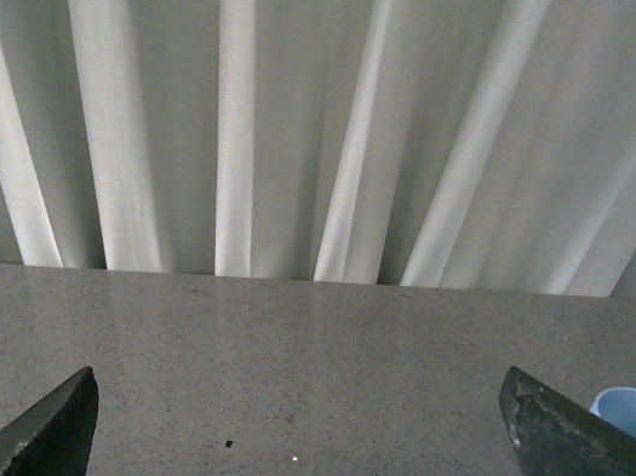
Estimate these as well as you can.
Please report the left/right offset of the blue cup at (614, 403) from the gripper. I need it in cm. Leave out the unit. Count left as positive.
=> -26.2
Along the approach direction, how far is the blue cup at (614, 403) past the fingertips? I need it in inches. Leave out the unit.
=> 7.3
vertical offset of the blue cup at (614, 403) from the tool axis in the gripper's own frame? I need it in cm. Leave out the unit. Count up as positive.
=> -18.5
